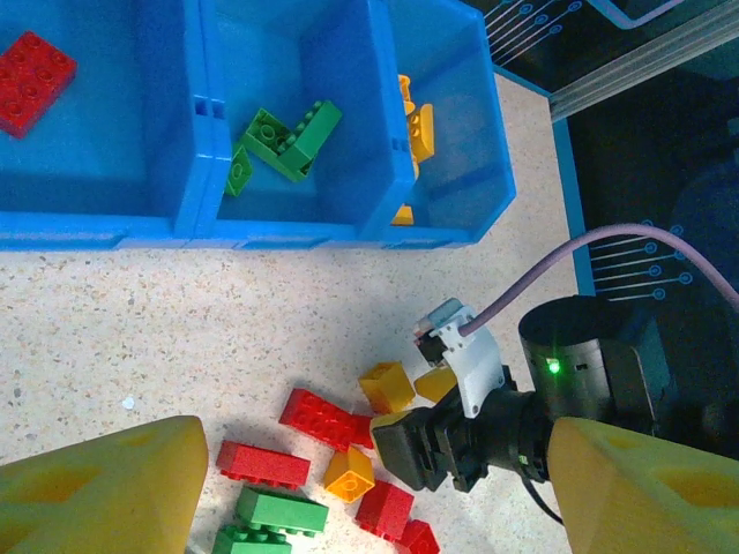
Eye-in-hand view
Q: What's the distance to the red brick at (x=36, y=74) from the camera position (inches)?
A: 11.5
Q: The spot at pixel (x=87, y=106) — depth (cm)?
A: 32.5
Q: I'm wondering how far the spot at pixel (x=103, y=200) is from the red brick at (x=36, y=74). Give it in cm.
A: 8.8
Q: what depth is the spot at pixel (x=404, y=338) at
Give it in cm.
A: 47.7
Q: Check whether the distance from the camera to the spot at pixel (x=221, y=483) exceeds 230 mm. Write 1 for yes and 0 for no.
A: 1
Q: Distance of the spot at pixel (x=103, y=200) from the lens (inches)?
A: 12.6
